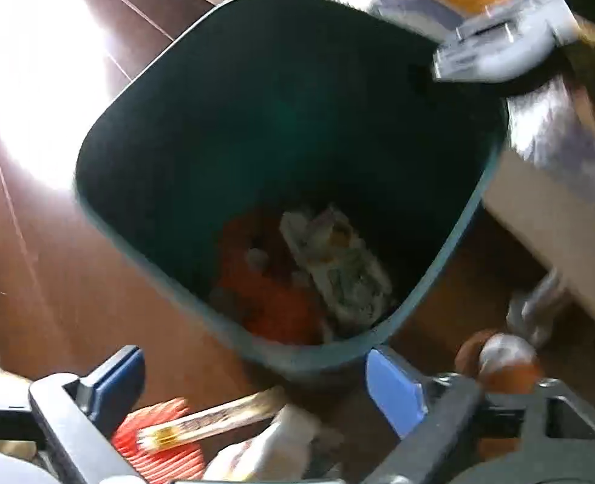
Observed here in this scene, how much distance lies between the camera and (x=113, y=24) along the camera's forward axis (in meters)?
0.917

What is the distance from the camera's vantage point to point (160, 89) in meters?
0.279

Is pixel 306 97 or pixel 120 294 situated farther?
pixel 120 294

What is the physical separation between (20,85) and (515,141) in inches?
33.85

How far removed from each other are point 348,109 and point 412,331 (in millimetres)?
290

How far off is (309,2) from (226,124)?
11.3 cm

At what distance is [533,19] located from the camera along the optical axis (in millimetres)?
189

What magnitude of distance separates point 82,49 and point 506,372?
95.8 centimetres

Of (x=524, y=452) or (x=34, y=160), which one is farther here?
(x=34, y=160)

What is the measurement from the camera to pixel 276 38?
306 mm

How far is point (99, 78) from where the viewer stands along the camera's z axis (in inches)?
29.79

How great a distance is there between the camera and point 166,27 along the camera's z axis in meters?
0.902

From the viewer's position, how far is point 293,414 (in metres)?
0.369

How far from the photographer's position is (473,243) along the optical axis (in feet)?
1.934

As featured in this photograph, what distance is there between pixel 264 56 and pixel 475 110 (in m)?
0.157

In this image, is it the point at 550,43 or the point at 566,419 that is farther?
the point at 550,43

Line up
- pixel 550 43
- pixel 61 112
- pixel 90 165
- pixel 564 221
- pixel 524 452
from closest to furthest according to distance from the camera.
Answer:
pixel 524 452 < pixel 550 43 < pixel 90 165 < pixel 564 221 < pixel 61 112

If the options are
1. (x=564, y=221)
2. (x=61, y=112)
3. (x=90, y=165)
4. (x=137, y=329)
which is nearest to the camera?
(x=90, y=165)

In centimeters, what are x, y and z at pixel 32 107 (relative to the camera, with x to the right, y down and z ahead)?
(-47.4, -24.6, 69.6)

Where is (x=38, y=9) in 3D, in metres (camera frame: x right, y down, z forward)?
(-0.700, -0.651, 0.988)

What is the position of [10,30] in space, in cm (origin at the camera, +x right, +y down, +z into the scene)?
(-72.5, -55.3, 90.6)

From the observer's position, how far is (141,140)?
284 millimetres

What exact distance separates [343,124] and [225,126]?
0.092 metres
